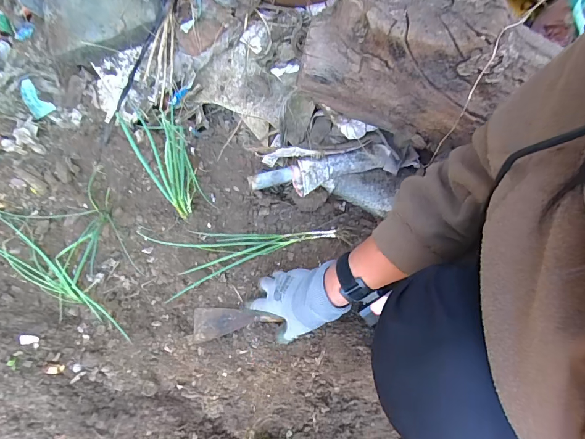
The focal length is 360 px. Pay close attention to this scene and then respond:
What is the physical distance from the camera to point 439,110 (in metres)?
0.411

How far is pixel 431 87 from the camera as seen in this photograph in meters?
0.390

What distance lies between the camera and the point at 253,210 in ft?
2.278

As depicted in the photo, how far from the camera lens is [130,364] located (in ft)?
1.993

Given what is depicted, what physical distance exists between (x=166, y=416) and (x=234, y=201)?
39.1 centimetres

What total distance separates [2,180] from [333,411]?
29.65 inches

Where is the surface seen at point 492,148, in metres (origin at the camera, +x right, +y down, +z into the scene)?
(0.154, -0.055, 0.276)

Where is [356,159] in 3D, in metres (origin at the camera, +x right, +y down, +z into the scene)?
(0.109, -0.103, 0.609)

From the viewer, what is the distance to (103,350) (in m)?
0.611

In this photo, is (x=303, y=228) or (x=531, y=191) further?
(x=303, y=228)

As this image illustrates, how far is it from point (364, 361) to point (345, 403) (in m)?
0.084

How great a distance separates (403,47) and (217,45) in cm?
37.7

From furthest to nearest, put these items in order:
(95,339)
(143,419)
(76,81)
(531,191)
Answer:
(76,81)
(95,339)
(143,419)
(531,191)

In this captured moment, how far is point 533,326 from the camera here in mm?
187

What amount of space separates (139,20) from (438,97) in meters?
0.524

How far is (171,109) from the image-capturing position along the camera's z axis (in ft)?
2.177

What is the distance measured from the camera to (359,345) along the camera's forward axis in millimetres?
588

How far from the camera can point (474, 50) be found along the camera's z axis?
35.2 centimetres

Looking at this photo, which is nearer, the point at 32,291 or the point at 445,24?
the point at 445,24

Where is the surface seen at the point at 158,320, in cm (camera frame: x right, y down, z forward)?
(-23.4, 17.7, 62.3)

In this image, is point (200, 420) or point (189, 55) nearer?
point (200, 420)

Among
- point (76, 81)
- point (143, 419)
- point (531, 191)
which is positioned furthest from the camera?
point (76, 81)

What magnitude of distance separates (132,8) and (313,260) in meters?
0.548
